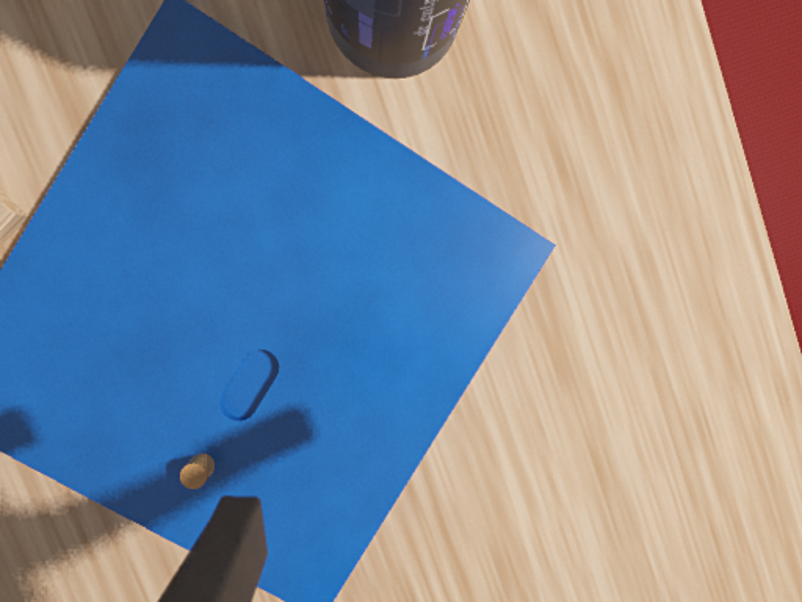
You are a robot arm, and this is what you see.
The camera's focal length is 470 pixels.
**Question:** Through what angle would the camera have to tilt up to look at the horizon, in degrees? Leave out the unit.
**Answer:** 84

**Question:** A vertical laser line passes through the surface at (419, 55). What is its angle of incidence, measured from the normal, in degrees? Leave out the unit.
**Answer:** 89

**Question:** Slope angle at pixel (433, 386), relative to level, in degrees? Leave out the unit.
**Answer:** 0

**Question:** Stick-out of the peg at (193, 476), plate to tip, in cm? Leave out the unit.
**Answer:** 1.0

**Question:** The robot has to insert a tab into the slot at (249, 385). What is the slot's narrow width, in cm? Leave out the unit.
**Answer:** 1.5

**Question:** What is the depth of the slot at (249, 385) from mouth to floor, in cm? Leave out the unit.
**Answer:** 0.5

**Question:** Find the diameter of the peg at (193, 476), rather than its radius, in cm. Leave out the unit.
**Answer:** 1.0

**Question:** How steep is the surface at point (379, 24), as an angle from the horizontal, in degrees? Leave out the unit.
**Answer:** 90

